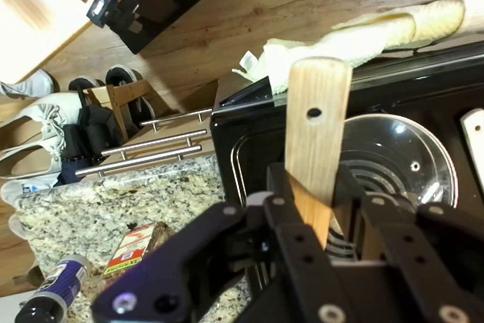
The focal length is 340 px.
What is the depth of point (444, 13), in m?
0.43
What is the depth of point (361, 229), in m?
0.13
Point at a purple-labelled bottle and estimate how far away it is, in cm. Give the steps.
Position in the image: (64, 281)
Endpoints: (42, 284), (69, 306)
Span in the image = sqrt((69 - 42)^2 + (306 - 284)^2) = 35 px
True span ≈ 4.3 cm
Distance from the camera = focal length * true span / span in the image = 340 * 4.3 / 35 = 41.8 cm
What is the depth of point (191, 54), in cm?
123.2
